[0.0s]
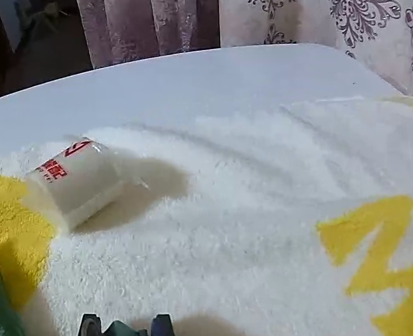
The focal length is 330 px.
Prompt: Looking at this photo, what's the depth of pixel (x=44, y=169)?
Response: 0.146 meters

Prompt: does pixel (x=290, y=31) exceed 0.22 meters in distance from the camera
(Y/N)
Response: Y

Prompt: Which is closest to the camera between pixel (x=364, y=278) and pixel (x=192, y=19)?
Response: pixel (x=364, y=278)

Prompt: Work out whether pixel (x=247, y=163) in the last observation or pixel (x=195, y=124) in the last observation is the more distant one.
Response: pixel (x=195, y=124) in the last observation

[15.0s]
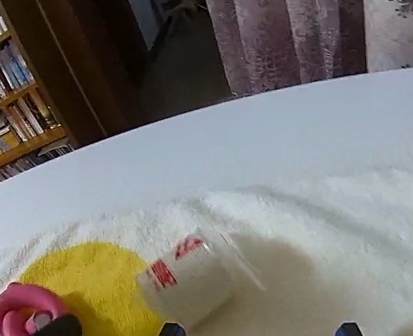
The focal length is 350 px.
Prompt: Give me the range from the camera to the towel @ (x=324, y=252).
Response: 0.173 meters

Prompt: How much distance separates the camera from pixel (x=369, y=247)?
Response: 0.165 meters

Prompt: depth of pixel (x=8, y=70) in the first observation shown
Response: 2.064 meters

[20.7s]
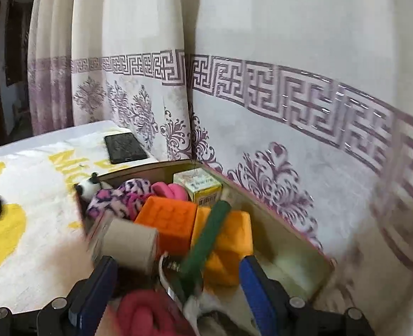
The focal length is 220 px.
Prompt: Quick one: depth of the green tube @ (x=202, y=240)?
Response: 0.167 meters

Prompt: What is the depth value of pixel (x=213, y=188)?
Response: 0.276 meters

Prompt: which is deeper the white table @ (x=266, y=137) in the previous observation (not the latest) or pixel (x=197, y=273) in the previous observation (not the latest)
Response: the white table @ (x=266, y=137) in the previous observation (not the latest)

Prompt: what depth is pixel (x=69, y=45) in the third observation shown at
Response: 0.600 meters

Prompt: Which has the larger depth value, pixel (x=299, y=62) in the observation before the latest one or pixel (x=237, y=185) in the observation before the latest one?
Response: pixel (x=299, y=62) in the observation before the latest one

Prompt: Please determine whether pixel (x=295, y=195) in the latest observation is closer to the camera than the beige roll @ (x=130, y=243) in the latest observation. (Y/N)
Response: N

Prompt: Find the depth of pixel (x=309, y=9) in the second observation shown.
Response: 0.415 meters

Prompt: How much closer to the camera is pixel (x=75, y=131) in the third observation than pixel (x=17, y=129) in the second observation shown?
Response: 0.881 meters

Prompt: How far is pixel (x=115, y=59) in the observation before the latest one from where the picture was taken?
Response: 1.658 meters

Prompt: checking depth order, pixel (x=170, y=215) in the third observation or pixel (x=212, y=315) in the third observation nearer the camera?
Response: pixel (x=212, y=315) in the third observation

